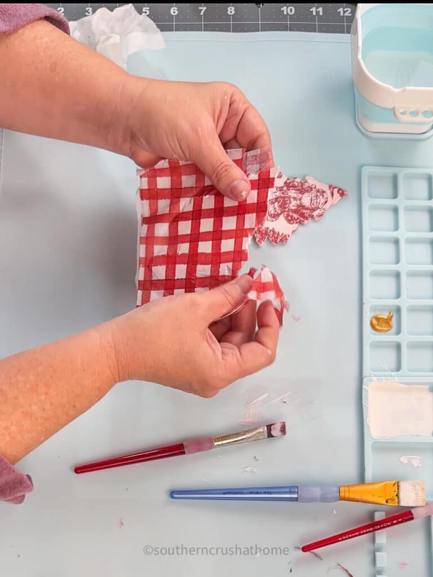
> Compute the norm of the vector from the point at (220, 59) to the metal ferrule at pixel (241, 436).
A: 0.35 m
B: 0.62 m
A
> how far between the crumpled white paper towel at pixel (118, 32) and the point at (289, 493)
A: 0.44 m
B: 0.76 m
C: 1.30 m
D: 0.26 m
A
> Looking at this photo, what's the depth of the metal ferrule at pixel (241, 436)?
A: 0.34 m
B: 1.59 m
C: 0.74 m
C
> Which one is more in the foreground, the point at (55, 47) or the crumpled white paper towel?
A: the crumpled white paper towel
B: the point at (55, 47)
B
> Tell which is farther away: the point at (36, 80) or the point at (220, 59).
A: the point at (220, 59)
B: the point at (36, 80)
A
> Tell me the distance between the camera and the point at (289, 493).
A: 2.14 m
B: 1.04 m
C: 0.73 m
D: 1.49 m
C
